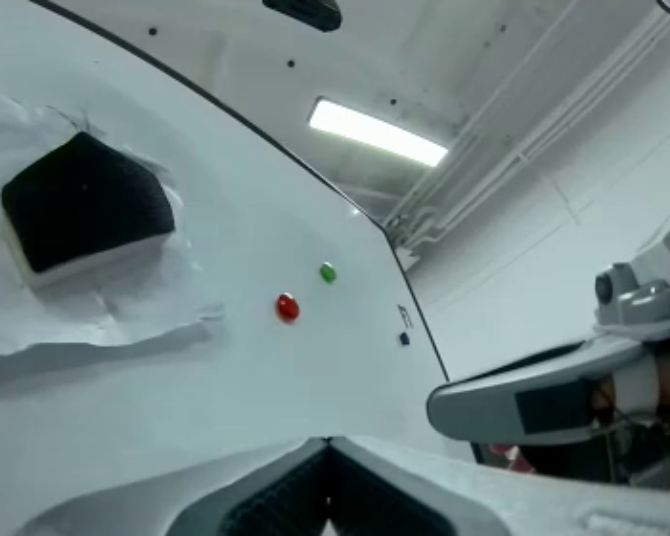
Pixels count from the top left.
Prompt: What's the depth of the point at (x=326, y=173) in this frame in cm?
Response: Its depth is about 316 centimeters.

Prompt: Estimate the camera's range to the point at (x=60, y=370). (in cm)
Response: Looks like 11 centimeters.

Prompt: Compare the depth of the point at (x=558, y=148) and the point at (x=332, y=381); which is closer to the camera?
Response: The point at (x=332, y=381) is in front.

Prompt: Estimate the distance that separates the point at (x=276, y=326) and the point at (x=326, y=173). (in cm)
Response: Just about 309 centimeters.

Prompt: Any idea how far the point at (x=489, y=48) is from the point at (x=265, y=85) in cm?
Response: roughly 224 centimeters

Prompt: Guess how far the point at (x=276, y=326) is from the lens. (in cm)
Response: Maybe 28 centimeters.

